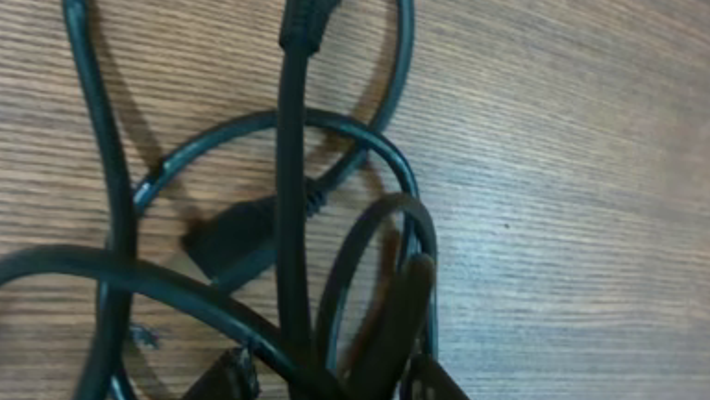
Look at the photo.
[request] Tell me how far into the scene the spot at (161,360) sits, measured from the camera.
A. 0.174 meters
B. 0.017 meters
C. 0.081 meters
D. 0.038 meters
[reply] A. 0.174 meters
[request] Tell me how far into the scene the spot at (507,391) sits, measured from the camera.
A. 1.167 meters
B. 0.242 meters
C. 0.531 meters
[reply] B. 0.242 meters
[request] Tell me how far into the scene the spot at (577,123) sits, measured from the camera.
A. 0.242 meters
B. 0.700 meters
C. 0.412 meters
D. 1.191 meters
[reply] A. 0.242 meters
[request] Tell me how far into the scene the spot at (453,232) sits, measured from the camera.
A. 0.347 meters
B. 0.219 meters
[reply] B. 0.219 meters
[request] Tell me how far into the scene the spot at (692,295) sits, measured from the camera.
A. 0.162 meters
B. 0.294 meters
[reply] B. 0.294 meters
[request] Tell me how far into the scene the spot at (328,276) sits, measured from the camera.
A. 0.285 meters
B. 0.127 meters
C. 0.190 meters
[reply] C. 0.190 meters
